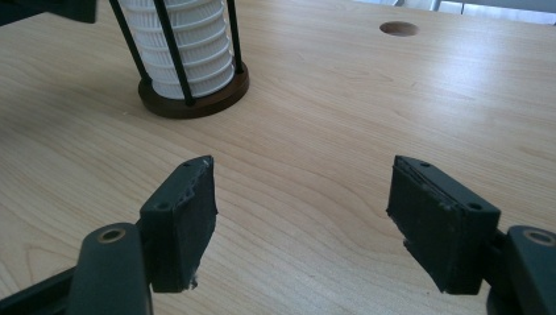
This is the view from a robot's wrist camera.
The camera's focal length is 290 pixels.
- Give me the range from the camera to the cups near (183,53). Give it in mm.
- roughly 222 millimetres
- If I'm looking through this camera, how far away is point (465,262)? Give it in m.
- roughly 0.069 metres
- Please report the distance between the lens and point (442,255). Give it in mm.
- roughly 74 millimetres
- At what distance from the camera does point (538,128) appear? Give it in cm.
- roughly 22.3 centimetres
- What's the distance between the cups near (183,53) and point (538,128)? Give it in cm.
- roughly 28.3 centimetres
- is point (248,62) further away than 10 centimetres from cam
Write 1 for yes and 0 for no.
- 1
